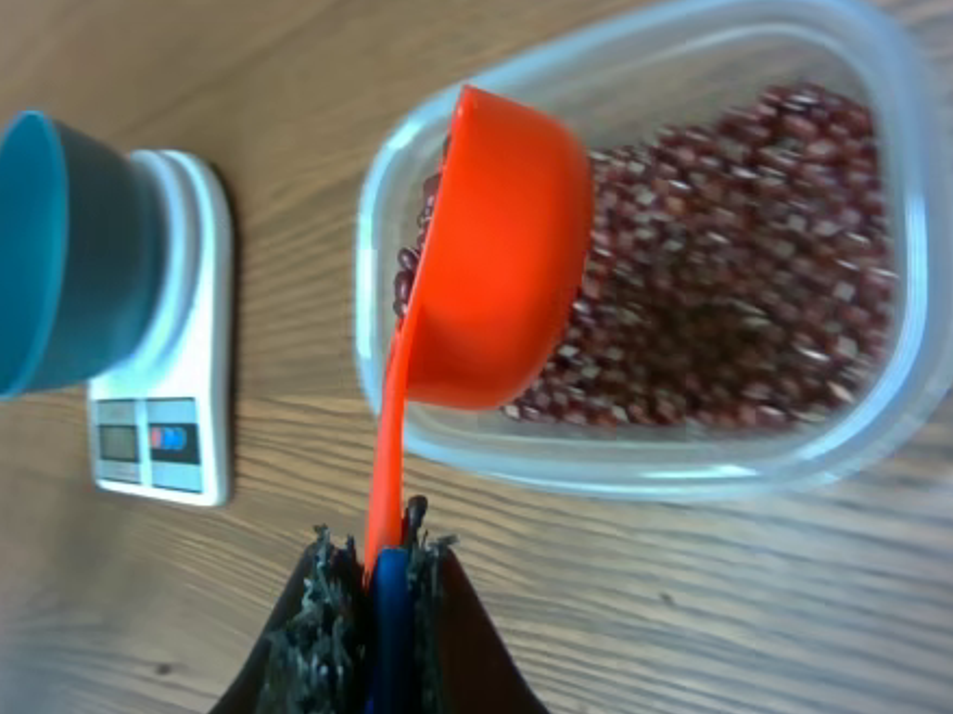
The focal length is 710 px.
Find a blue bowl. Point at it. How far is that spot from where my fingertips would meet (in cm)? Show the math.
Where the fingertips would meet: at (400, 583), depth ≈ 9.5 cm
Blue bowl: at (64, 283), depth ≈ 34.7 cm
Forward = object depth − fingertip depth = 34.7 − 9.5 = 25.2 cm
Right of the fingertips ≈ -16.7 cm
Down from the fingertips ≈ -5.5 cm
Straight-line distance = √(forward² + right² + down²) = √(25.2² + (-16.7)² + (-5.5)²) = 30.7 cm
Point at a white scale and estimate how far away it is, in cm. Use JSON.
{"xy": [159, 396], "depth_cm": 43.0}
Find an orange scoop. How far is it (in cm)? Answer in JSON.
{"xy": [502, 263], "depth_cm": 12.7}
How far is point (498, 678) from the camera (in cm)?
6.1
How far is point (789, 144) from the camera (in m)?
0.18
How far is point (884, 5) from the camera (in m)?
0.20
